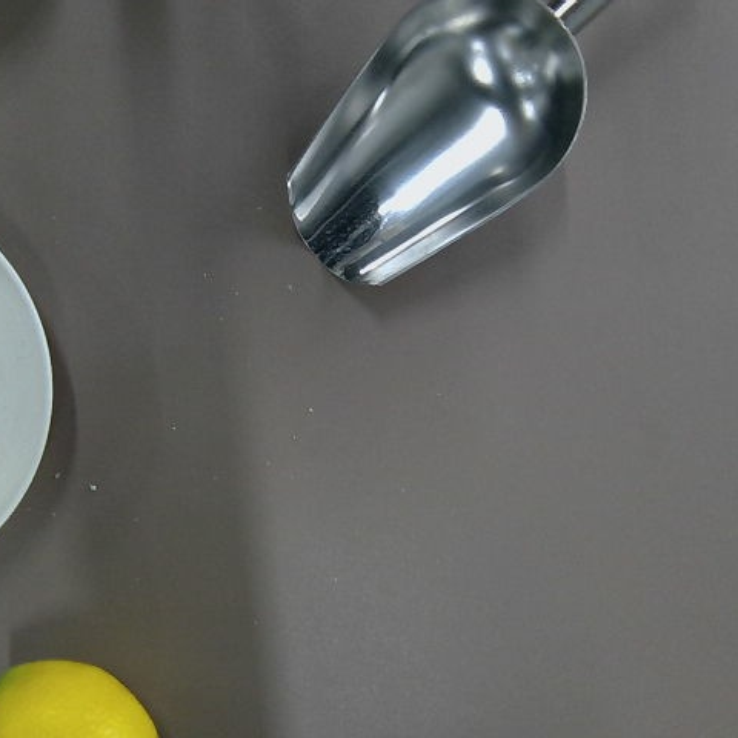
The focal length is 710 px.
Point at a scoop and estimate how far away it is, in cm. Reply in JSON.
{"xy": [443, 139], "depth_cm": 33.1}
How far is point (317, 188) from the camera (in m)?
0.34
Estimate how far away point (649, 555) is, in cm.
35.7
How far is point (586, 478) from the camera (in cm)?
35.8
